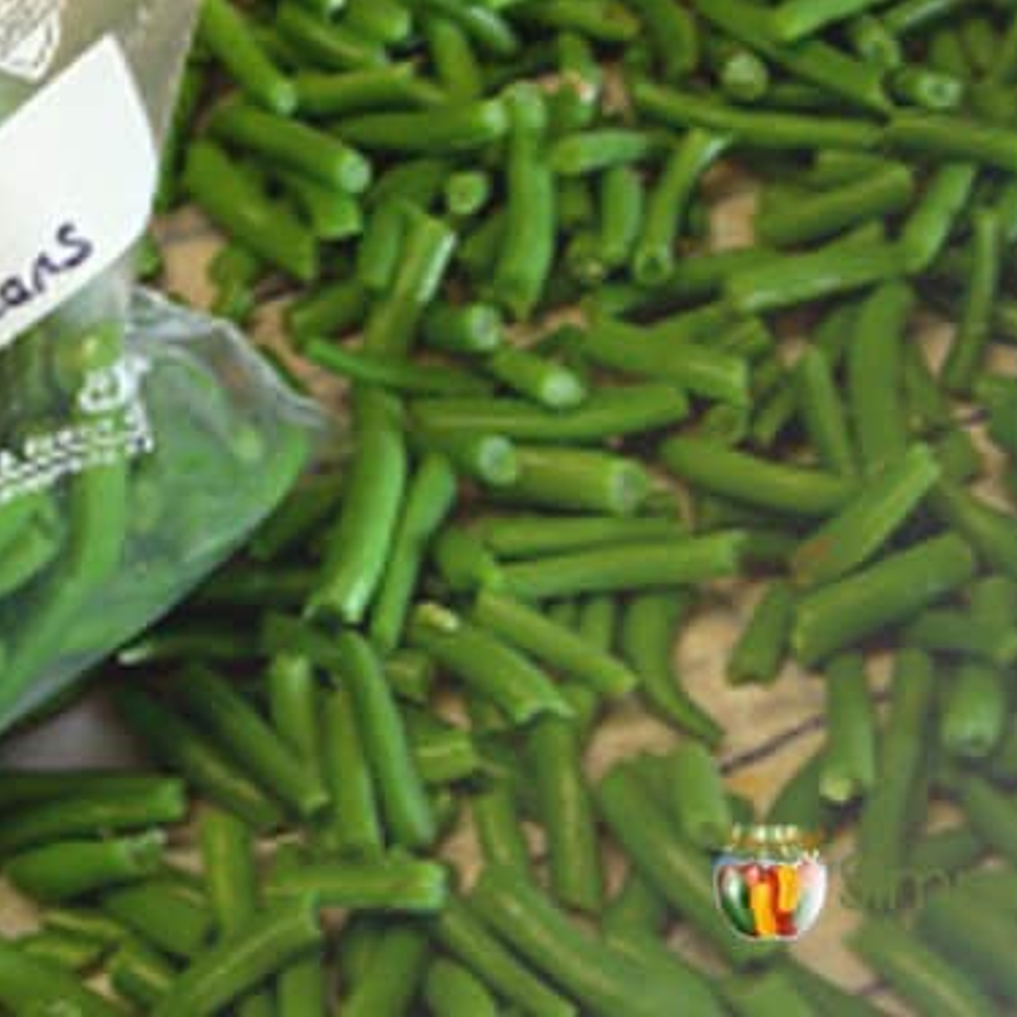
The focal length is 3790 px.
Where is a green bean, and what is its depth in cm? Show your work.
Position in the image: (554, 424)
Opposite edges: (413, 421), (690, 413)
Span in pixels = √((690 − 413)² + (421 − 413)²) = 277 px
Actual span ≈ 5.1 cm
Distance from the camera = focal length × actual span / span in pixels = 3790 × 5.1 / 277 = 69.8 cm
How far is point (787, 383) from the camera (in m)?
0.696
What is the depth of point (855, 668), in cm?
64.6
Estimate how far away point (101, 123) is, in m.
0.617
